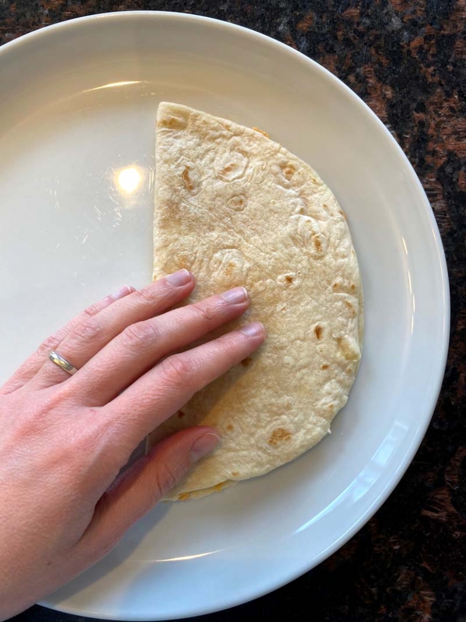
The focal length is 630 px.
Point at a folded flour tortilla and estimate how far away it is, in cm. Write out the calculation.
Position in the image: (281, 276)
Endpoints: (229, 121), (288, 460)
Span in the image = √((288 - 229)² + (460 - 121)²) = 344 px
Actual span ≈ 16.8 cm
Depth = focal length · actual span / span in the image = 630 · 16.8 / 344 = 30.8 cm
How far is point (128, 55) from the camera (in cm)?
33.8
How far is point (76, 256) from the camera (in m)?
0.328
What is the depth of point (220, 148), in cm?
32.0
